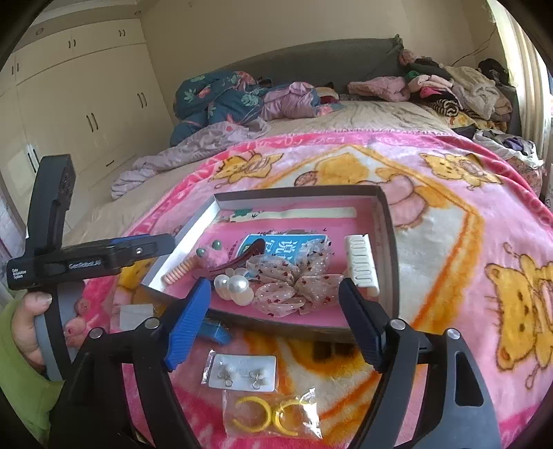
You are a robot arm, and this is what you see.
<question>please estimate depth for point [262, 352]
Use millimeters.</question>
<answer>186 mm</answer>
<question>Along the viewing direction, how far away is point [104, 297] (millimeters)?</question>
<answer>303 mm</answer>
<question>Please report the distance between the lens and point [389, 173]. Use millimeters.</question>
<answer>391 mm</answer>
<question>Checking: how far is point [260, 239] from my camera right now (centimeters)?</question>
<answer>27.8 cm</answer>
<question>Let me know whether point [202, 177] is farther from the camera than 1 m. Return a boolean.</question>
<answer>false</answer>
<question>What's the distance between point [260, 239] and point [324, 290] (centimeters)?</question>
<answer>11.9 cm</answer>
